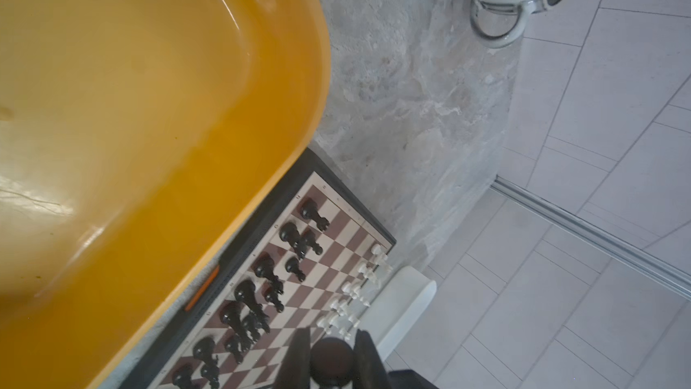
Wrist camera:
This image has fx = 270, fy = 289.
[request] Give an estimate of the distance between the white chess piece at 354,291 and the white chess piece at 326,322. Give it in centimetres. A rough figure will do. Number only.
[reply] 6
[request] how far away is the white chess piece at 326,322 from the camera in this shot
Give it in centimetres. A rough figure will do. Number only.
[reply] 43
